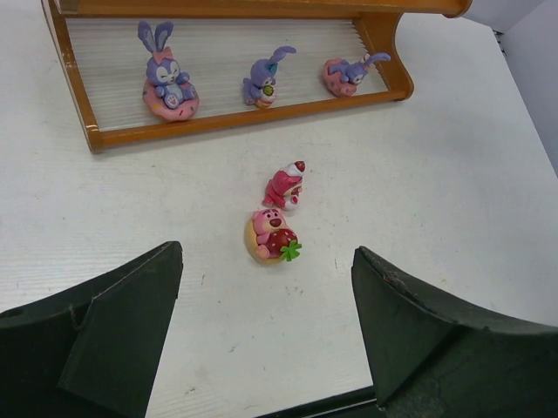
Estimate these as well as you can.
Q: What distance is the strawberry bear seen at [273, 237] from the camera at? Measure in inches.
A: It's roughly 14.0 inches from the lens.
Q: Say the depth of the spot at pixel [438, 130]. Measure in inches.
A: It's about 23.7 inches away.
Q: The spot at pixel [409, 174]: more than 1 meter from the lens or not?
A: No
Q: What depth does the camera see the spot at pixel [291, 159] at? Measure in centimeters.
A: Depth: 45.4 centimeters.
